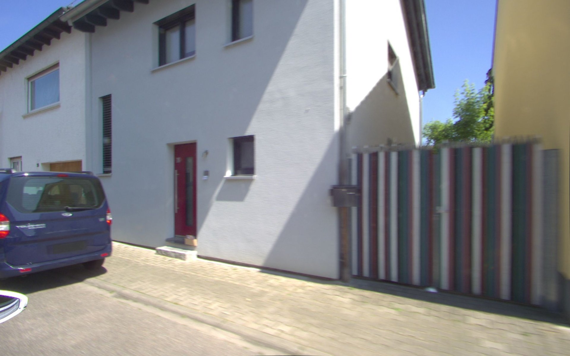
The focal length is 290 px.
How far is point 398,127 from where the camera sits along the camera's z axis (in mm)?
8617

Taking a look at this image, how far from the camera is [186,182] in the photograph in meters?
6.62

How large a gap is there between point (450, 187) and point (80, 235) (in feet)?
18.2

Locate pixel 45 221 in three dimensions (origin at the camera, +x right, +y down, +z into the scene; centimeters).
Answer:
(-345, 52, 419)

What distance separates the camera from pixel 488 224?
12.2ft

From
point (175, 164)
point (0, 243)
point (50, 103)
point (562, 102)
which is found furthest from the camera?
point (50, 103)

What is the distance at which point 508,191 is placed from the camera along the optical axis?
3620 millimetres

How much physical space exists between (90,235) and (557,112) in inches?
272

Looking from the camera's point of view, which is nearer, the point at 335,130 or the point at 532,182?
the point at 532,182

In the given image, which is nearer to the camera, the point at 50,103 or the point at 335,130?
the point at 335,130

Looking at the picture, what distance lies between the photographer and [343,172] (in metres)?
4.47

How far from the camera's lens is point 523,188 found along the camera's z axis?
353cm

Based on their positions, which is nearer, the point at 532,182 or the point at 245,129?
the point at 532,182

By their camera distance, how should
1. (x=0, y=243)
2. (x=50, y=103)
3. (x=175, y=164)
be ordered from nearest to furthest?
(x=0, y=243) → (x=175, y=164) → (x=50, y=103)

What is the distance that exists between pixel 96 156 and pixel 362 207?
763 centimetres

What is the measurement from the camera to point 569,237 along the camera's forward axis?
10.8ft

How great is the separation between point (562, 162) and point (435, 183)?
4.33ft

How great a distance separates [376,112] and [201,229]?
4440 mm

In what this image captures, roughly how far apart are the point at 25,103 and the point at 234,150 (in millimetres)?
10493

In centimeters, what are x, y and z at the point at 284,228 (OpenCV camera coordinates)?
(-2, 74, 497)

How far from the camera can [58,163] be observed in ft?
33.2

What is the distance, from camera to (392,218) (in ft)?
14.2

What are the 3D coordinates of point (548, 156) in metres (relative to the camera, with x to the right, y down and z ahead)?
(3.12, -0.31, 3.45)
